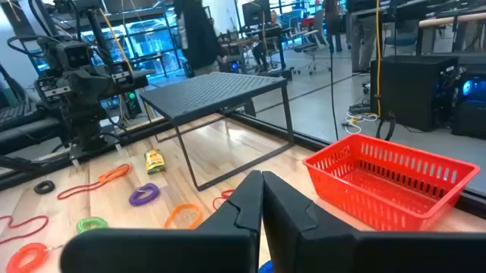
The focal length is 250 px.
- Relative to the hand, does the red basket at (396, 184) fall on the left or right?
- Right.
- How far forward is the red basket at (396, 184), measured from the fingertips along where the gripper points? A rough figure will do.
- 20 centimeters.
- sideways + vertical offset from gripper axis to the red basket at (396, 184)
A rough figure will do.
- Right by 20 centimeters and down by 12 centimeters.
